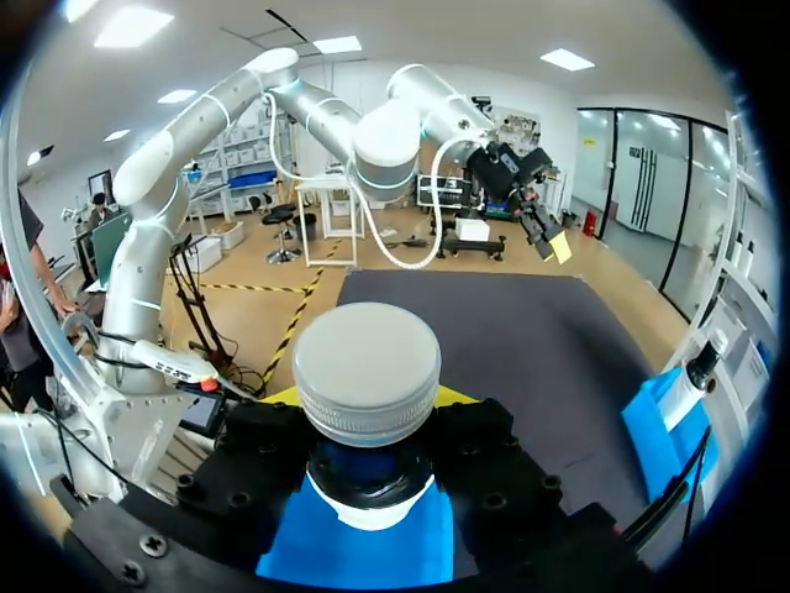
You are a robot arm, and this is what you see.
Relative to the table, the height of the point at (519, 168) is 0.29 m.
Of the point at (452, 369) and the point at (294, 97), the point at (452, 369) is lower.
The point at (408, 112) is 0.35 m above the table.
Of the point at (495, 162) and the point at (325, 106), the point at (495, 162) is lower.
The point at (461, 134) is 0.32 m above the table.
